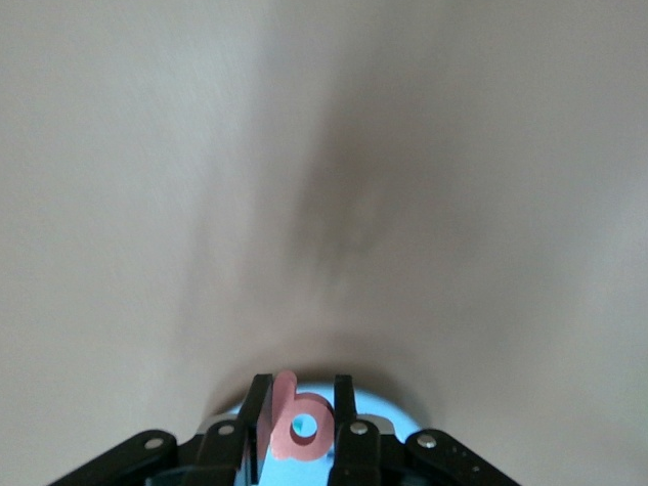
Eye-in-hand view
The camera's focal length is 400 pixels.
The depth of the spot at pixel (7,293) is 25.1cm.
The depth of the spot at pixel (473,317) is 29.0cm.
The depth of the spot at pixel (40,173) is 23.0cm.
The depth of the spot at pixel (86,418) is 28.7cm.
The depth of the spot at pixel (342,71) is 22.8cm.
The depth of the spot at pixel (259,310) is 27.2cm.
